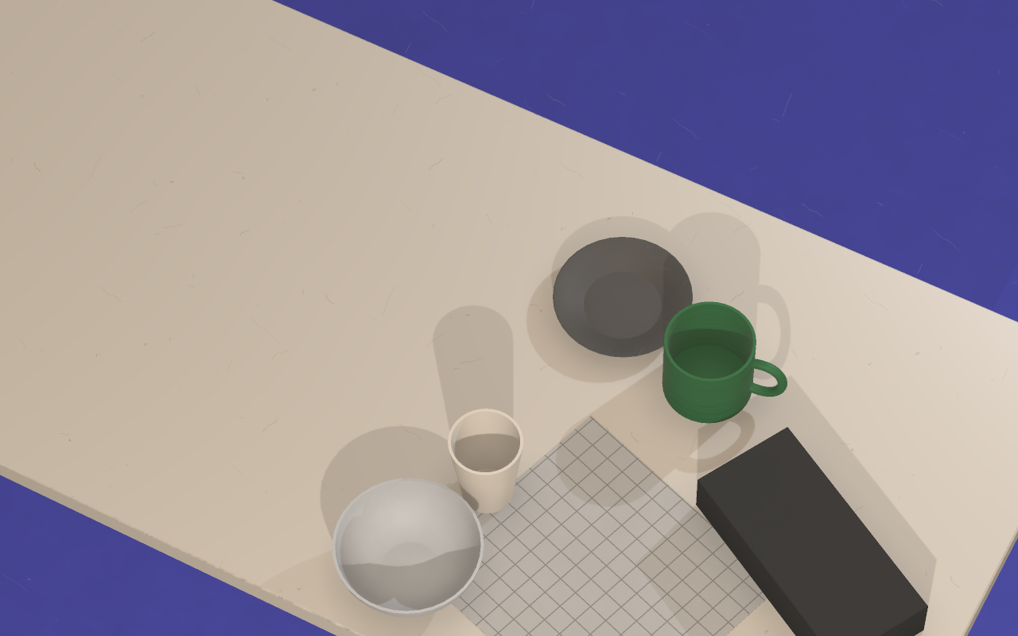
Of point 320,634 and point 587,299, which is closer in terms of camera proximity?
point 587,299

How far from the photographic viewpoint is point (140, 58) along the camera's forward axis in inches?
158.22

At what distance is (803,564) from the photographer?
364.2 cm

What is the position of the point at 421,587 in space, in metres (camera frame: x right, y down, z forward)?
(-0.086, 0.265, 3.691)

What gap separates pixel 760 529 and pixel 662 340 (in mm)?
253

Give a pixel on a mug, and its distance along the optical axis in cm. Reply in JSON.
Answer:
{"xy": [712, 363], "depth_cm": 381.5}

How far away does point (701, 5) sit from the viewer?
5038 millimetres

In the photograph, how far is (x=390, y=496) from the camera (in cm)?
370.5

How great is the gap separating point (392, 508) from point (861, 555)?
46.4 centimetres

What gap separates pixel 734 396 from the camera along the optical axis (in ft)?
12.307

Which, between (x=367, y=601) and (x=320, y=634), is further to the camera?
(x=320, y=634)

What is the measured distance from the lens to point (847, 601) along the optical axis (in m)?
3.621

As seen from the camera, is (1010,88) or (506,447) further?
(1010,88)

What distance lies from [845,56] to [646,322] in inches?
48.95

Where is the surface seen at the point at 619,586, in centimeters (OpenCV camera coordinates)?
(10.9, 26.4, 369.3)

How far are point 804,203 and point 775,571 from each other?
1.307m

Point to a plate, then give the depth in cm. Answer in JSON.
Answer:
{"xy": [620, 296], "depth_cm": 385.6}

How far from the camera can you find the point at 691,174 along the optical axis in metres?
4.903

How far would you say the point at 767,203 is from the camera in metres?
4.879
